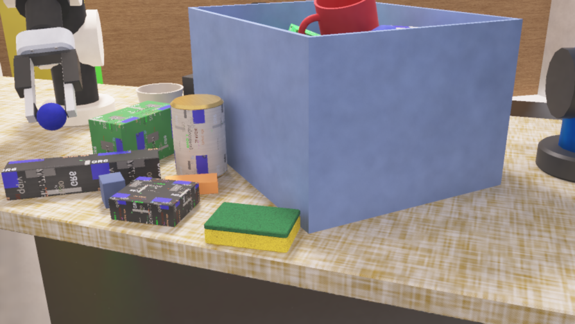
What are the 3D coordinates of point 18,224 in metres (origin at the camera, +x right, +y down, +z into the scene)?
(-0.339, 0.079, 0.698)

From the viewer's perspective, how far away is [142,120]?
0.815 m

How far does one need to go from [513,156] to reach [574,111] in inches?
5.43

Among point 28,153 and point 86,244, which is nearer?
point 86,244

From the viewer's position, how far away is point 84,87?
1042 millimetres

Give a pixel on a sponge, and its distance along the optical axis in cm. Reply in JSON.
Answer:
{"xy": [253, 227], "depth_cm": 59.4}

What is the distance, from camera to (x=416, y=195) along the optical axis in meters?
0.688

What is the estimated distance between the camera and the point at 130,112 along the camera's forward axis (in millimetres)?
837

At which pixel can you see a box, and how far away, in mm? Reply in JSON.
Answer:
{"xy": [154, 201], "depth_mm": 650}

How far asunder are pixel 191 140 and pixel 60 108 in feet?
0.657

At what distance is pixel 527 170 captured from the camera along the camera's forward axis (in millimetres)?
805

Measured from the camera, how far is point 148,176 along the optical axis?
0.761 m

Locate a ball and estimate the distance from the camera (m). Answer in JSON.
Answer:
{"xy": [51, 116], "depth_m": 0.773}

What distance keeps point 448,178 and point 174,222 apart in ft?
1.133

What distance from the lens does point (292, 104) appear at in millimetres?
609

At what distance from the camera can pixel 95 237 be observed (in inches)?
25.93

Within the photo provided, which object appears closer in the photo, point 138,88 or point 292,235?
point 292,235

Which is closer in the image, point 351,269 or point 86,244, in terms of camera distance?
point 351,269

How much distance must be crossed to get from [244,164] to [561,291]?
425mm

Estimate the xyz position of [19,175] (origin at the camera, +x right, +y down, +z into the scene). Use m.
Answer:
(-0.348, 0.018, 0.718)
